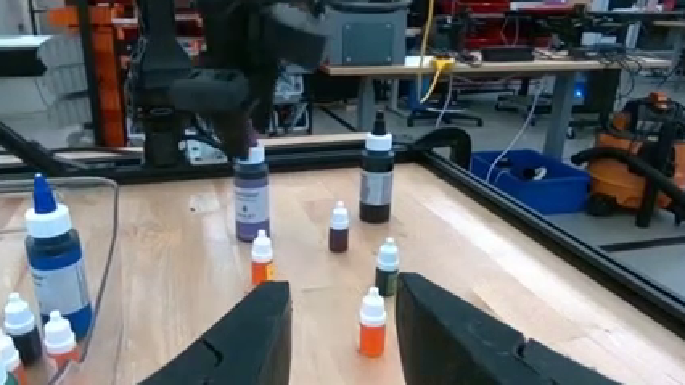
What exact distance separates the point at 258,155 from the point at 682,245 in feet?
7.606

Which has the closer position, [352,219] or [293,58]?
[293,58]

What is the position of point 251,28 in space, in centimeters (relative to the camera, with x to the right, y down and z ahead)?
(-7.6, -13.6, 42.9)

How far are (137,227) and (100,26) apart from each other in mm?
2048

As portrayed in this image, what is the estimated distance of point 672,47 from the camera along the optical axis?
437.8cm

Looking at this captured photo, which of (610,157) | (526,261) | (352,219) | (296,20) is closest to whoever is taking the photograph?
(296,20)

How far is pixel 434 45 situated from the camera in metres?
2.487

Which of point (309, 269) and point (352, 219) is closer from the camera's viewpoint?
point (309, 269)

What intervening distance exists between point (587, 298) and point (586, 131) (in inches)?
135.07

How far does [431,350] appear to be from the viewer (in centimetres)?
8.5

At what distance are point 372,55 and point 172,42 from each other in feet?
5.134

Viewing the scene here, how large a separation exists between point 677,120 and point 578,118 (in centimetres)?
131.1

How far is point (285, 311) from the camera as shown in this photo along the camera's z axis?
8.5cm

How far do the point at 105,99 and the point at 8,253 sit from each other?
2.093m

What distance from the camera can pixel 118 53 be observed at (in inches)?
89.76

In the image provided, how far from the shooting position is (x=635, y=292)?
447 mm

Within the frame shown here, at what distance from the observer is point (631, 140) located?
8.097 feet

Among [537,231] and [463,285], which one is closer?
[463,285]

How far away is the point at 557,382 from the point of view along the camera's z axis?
0.210ft

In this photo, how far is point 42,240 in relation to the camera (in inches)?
12.60

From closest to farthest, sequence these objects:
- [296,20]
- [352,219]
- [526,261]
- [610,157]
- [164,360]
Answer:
[164,360]
[296,20]
[526,261]
[352,219]
[610,157]

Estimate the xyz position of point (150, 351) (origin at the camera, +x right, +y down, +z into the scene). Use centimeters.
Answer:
(-13.1, 10.9, 34.1)

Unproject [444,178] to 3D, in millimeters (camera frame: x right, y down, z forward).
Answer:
(137, -19, 728)
